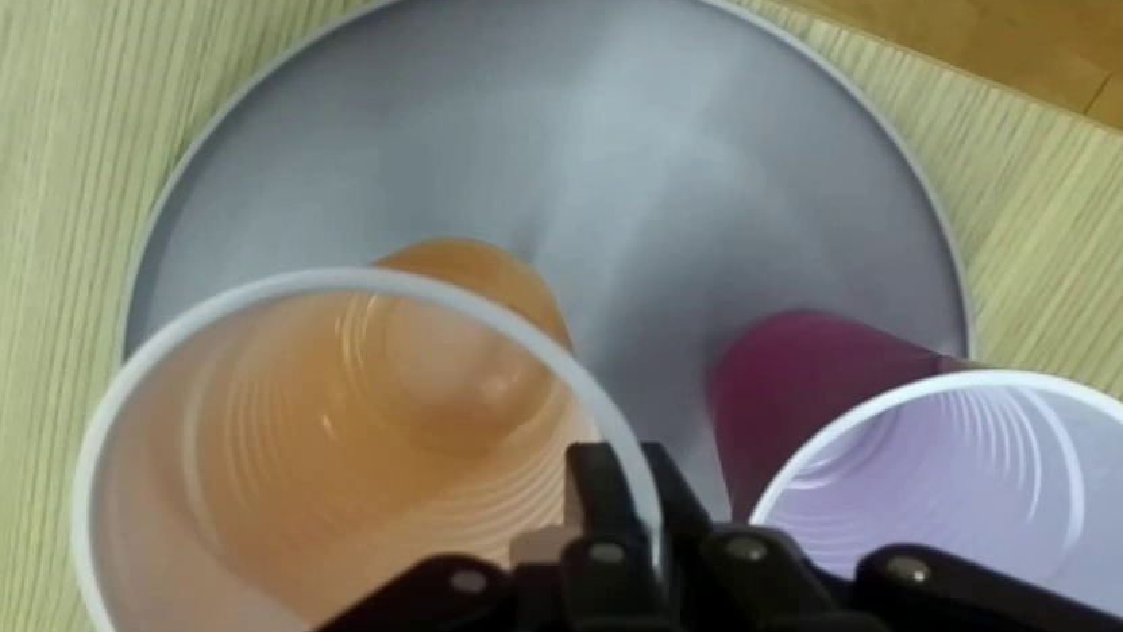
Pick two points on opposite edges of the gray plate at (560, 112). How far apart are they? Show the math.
Real size: about 23.8 cm
Edge pixels: (215, 118), (967, 322)
Size in pixels = sqrt((967 - 215)^2 + (322 - 118)^2) = 779 px
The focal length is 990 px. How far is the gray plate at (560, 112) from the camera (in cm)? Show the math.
Depth = focal length * real size / size in pixels = 990 * 23.8 / 779 = 30.2 cm
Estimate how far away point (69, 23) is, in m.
0.296
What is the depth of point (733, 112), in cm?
29.0
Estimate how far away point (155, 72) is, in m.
0.300
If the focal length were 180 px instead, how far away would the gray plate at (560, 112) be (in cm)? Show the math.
Depth = focal length * real size / size in pixels = 180 * 23.8 / 779 = 5.5 cm
